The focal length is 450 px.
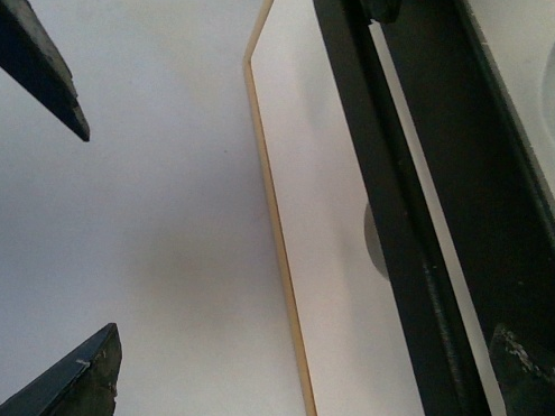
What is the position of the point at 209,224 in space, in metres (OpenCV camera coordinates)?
(-0.041, 0.010, 0.263)

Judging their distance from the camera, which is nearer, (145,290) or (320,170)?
(320,170)

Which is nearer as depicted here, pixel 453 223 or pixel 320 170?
pixel 453 223

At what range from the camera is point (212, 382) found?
8.89 inches

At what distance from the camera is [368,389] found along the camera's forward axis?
6.96 inches

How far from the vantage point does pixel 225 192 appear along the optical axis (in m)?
0.276

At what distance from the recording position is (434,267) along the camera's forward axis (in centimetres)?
9.6

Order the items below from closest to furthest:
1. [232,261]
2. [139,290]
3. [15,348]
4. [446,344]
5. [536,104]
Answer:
[446,344], [536,104], [15,348], [139,290], [232,261]

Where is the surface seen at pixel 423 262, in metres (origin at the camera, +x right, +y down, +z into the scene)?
(0.031, 0.012, 0.097)

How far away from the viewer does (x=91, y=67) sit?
0.280m

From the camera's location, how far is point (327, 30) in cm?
13.0

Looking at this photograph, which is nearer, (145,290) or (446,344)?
(446,344)

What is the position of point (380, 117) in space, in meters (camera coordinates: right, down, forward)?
(0.025, -0.022, 0.112)

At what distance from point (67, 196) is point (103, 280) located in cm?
5.2

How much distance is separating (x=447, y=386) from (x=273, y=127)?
0.668 feet

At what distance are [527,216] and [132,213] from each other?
0.663 ft

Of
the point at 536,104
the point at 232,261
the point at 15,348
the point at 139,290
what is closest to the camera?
the point at 536,104

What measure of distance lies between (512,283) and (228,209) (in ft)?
0.624

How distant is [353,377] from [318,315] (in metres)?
0.039

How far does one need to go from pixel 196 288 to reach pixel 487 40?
18.1 cm

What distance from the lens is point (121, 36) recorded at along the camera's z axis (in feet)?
0.976

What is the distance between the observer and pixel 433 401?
0.091 meters

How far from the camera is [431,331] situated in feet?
0.304
